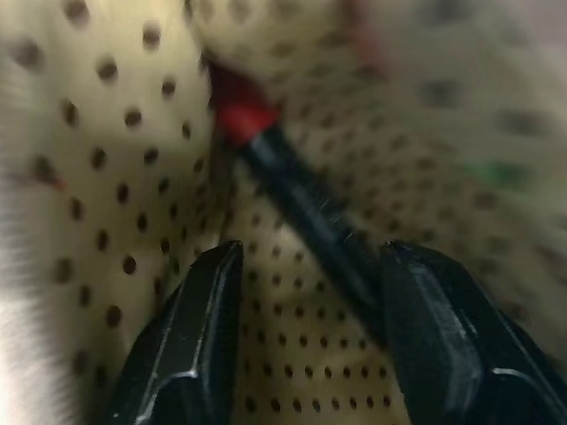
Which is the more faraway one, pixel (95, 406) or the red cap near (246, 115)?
the red cap near (246, 115)
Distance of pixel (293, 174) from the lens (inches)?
4.5 inches
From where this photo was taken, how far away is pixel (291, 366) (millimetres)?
119 millimetres
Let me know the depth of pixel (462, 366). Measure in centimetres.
6.1 centimetres
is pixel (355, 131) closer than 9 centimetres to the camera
no
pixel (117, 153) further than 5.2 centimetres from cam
yes
